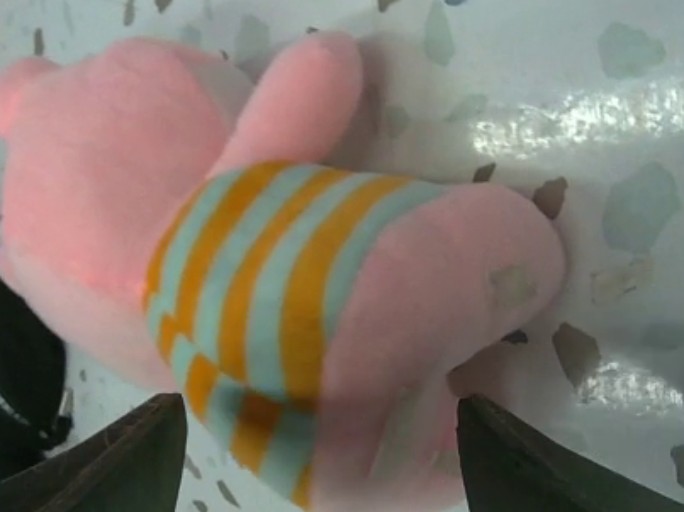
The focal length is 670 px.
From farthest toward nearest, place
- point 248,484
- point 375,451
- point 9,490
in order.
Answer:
point 248,484 → point 375,451 → point 9,490

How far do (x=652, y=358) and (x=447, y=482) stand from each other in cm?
5.9

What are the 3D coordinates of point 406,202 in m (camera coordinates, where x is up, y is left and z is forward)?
(0.011, -0.014, 0.146)

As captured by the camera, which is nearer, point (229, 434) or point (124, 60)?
point (229, 434)

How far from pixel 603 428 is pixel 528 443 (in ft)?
0.230

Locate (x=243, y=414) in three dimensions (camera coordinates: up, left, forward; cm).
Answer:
(-3.5, 2.2, 14.6)

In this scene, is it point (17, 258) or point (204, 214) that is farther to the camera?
point (17, 258)

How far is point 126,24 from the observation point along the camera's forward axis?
308 millimetres

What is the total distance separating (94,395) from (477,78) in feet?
1.055

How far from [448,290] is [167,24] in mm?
200

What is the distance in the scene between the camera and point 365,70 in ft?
0.685

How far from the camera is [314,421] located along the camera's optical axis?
138 mm

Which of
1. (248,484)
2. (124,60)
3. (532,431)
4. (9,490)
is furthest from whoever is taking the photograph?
(248,484)

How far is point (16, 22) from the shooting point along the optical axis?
398mm

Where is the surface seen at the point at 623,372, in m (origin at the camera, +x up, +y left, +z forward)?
(-0.028, -0.069, 0.162)

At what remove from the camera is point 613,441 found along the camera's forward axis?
6.50 inches

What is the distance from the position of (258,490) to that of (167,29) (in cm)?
20.0

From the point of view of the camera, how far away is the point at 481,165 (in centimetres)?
18.4

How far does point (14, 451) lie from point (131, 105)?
0.394m

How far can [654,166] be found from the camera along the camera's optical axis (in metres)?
0.151

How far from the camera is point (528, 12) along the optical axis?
16.9 centimetres

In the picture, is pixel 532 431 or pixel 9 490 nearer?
pixel 9 490

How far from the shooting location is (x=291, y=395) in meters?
0.139
